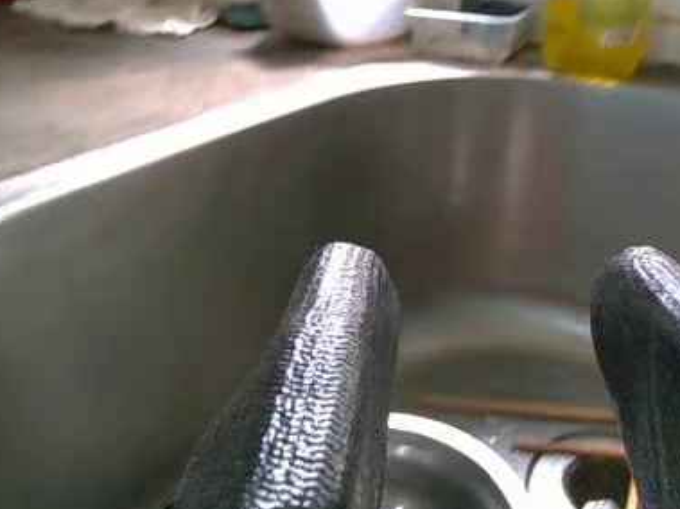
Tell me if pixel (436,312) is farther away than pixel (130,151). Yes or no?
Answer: yes
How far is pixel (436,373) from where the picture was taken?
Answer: ~20.1 inches
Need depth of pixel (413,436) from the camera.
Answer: ~16.1 inches
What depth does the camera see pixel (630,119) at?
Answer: ~18.5 inches
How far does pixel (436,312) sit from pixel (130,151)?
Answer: ~10.2 inches
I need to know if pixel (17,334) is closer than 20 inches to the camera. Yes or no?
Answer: yes
